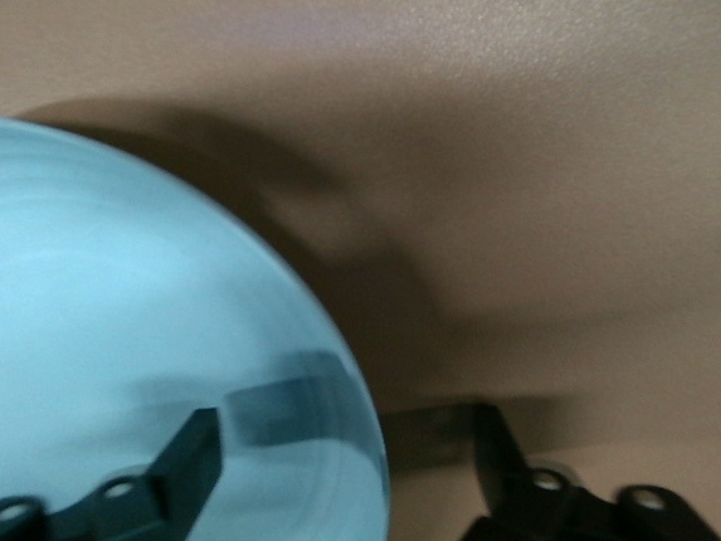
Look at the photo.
**Question:** The blue plate at (113,313) - right of the hand or not? Write 1 for yes and 0 for no.
**Answer:** 0

**Question:** Tell me the distance from the viewpoint to the blue plate at (113,313). No need to be exact.
**Answer:** about 15 cm

